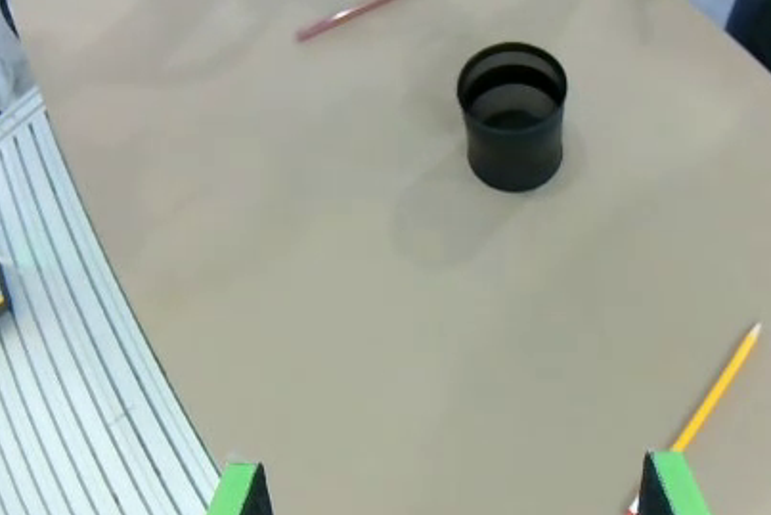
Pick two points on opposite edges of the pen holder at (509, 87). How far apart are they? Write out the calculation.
Real span ≈ 12.0 cm
Edge pixels: (512, 43), (512, 190)
Span in pixels = 190 − 43 = 147 px
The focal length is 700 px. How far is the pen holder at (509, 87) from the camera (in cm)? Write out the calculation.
Distance from the camera = focal length × real span ÷ span in pixels = 700 × 12.0 ÷ 147 = 57.1 cm
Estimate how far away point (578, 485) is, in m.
0.50
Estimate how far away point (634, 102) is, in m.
0.60
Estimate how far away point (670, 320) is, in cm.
53.0
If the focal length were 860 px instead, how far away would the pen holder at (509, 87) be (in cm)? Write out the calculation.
Distance from the camera = focal length × real span ÷ span in pixels = 860 × 12.0 ÷ 147 = 70.2 cm
